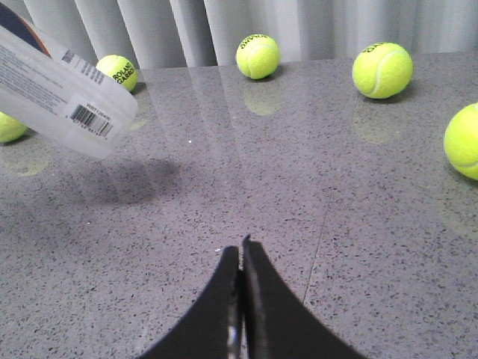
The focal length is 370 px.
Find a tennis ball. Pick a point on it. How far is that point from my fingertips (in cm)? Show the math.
Where the fingertips would meet: at (246, 271), depth ≈ 11.7 cm
Tennis ball: at (382, 71), depth ≈ 42.4 cm
Forward = object depth − fingertip depth = 42.4 − 11.7 = 30.7 cm
Right of the fingertips ≈ 16.4 cm
Down from the fingertips ≈ -14.5 cm
Distance = √(forward² + right² + down²) = √(30.7² + 16.4² + (-14.5)²) = 37.7 cm
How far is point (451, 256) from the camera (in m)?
0.26
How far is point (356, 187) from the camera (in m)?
0.34
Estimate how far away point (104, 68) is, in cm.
60.5
